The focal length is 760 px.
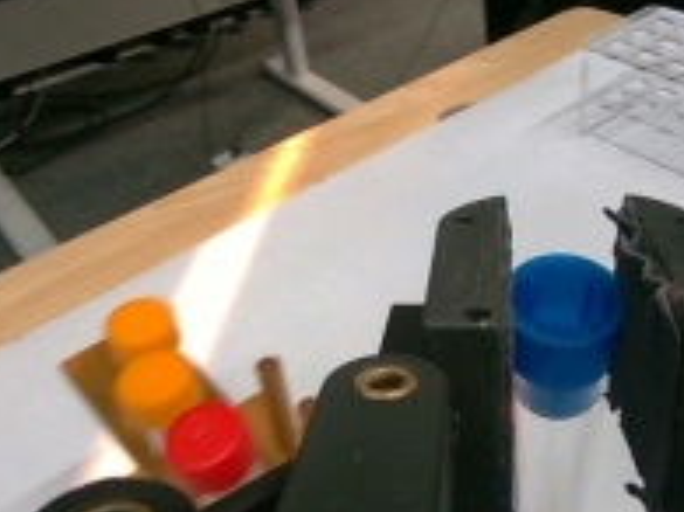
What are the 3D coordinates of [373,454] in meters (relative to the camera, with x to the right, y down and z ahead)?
(0.003, 0.016, 0.062)

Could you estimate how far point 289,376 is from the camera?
39.2 centimetres

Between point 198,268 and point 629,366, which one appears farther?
point 198,268

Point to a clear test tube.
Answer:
(552, 492)

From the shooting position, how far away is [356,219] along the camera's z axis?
48.8cm

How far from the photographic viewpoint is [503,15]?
166.3 centimetres

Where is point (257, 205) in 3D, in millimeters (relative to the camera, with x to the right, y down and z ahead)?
(-56, -36, 556)

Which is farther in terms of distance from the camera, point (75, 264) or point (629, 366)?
point (75, 264)

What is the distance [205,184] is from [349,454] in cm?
53.9

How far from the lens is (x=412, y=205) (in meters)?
0.49

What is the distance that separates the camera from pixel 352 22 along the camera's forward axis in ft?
7.77

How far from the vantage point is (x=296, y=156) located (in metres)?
0.60

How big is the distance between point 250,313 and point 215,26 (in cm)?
211.1

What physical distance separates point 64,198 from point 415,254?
1.48 m

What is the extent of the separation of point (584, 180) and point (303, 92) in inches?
61.75

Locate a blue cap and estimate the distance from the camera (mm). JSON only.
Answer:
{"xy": [562, 320], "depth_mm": 91}

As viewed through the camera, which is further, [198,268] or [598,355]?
[198,268]

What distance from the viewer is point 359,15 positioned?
2.41 metres

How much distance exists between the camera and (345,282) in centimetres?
44.3
